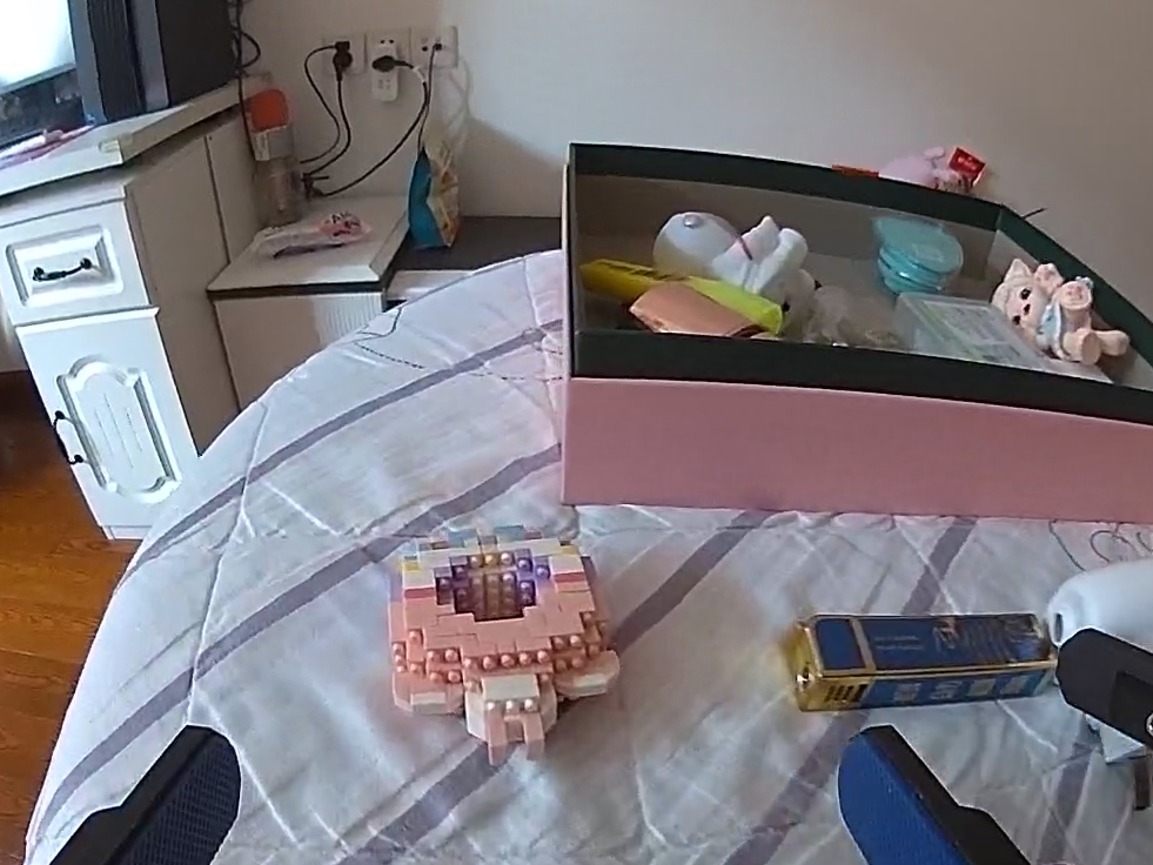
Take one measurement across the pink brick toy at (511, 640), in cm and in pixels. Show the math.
True span ~ 4.9 cm
Edge pixels: (391, 646), (607, 636)
Span in the image = sqrt((607 - 391)**2 + (646 - 636)**2) = 216 px
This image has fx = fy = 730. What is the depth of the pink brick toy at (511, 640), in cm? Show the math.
Depth = focal length * true span / span in the image = 730 * 4.9 / 216 = 16.6 cm
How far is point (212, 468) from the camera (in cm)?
24.1
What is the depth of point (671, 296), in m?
0.235
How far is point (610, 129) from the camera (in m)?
1.219
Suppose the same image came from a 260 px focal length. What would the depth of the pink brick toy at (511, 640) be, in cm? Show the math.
Depth = focal length * true span / span in the image = 260 * 4.9 / 216 = 5.9 cm
